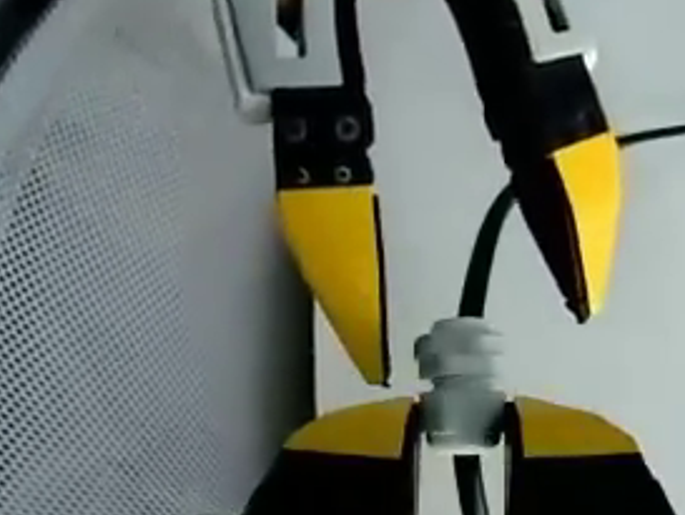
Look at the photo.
Can you tell how much farther the camera is from the surface at column 156, row 33 than from the surface at column 342, row 76? Roughly is fine.
Answer: about 14 centimeters
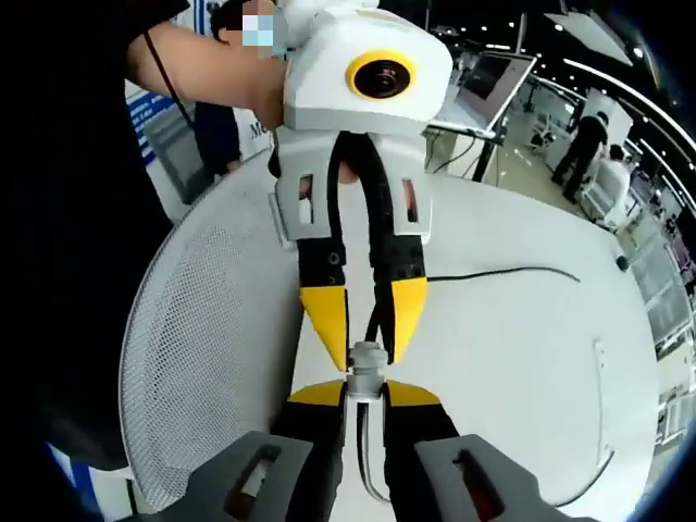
Can you tell how much farther the camera is from the surface at column 425, row 255 than from the gland near column 367, row 368? Roughly is fine.
Answer: about 25 centimeters
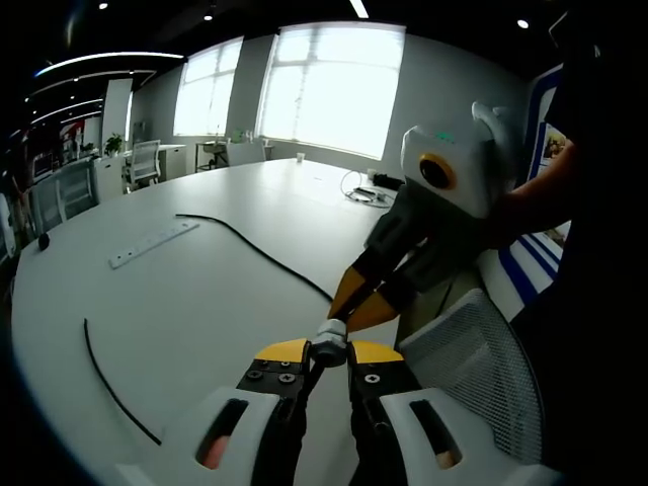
Can you tell how much farther the camera is from the surface at column 222, row 103 than from the surface at column 163, row 201? Roughly is fine.
Answer: about 202 centimeters
